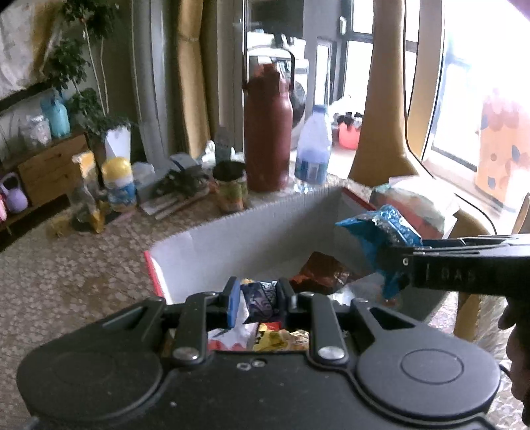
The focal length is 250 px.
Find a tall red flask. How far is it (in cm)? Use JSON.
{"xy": [268, 132], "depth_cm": 45.0}
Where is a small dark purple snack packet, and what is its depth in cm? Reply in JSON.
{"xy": [262, 299], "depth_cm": 13.4}
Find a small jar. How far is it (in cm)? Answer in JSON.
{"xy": [230, 189], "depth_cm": 42.9}
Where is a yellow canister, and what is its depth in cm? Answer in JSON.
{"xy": [118, 184], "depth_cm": 41.6}
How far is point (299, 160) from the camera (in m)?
0.479
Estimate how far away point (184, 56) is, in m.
1.195
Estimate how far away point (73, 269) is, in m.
0.335
